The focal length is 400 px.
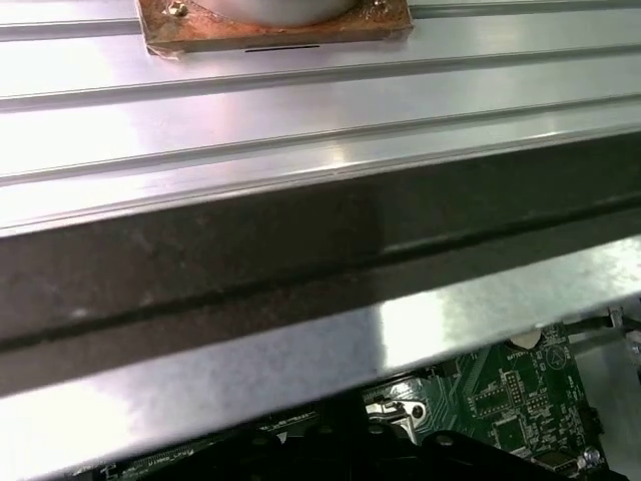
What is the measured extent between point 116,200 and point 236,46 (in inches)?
4.23

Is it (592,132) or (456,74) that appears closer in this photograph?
(456,74)

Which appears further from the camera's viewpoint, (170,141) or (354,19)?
(354,19)

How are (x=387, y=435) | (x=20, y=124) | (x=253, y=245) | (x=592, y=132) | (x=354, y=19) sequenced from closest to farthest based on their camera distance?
(x=253, y=245), (x=387, y=435), (x=20, y=124), (x=354, y=19), (x=592, y=132)

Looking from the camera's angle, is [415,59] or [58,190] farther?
[415,59]

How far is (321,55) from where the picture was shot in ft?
0.77

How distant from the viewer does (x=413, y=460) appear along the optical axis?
0.285 ft

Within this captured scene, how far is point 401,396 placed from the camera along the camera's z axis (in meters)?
0.18

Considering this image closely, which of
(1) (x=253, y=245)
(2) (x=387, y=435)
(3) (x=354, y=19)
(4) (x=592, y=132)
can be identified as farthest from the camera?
(4) (x=592, y=132)

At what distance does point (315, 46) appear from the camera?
23.5cm

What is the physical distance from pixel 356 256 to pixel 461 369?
184mm

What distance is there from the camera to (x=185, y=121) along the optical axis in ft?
0.69

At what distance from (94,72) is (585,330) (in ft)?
1.02

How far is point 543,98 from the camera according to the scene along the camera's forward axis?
266 mm

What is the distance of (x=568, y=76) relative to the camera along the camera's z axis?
274mm

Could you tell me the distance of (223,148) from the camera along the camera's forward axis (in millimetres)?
213

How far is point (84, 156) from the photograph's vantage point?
195mm

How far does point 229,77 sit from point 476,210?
0.695 feet

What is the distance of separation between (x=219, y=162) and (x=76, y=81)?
0.270 ft

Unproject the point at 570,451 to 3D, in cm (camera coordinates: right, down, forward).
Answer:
(12.7, 10.4, 19.8)

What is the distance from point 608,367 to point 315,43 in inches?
10.13

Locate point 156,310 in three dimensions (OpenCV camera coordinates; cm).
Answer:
(-1.3, 0.5, 3.1)

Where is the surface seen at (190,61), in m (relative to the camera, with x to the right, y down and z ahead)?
(-0.070, -0.100, 0.216)
